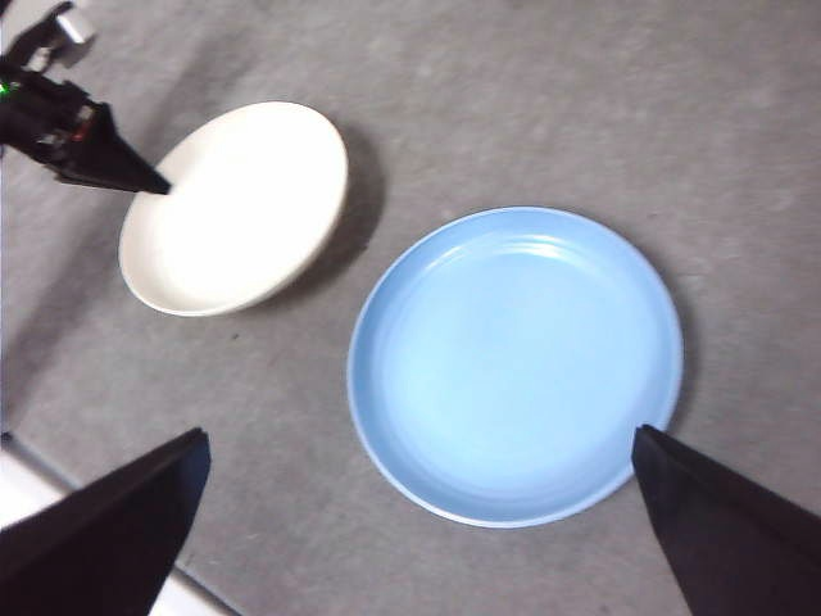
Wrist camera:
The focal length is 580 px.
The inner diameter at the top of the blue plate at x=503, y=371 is 19.1 centimeters.
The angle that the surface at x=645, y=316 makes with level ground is 36 deg.
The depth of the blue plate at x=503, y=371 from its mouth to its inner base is 2.0 centimeters.
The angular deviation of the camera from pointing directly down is 30 deg.
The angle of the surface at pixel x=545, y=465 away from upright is 76 deg.
